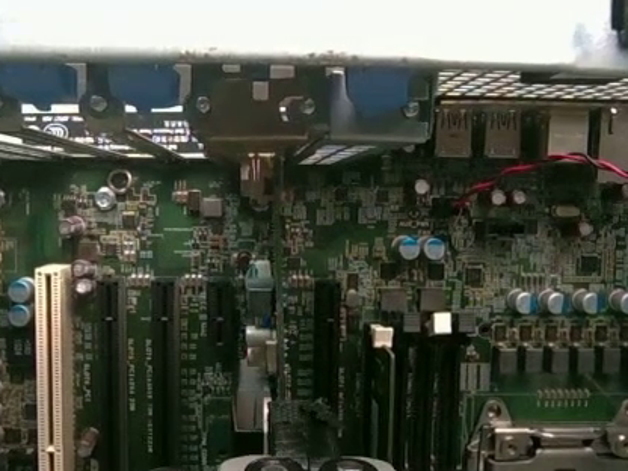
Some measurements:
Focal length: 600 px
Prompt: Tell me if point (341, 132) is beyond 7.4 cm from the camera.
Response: yes

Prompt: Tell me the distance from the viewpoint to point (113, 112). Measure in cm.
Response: roughly 11.4 cm

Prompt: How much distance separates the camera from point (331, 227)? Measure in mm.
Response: roughly 229 mm

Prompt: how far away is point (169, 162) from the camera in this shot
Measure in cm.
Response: roughly 22.1 cm

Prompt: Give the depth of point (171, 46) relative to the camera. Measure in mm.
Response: roughly 74 mm

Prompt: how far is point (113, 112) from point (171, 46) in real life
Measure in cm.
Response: roughly 4.5 cm

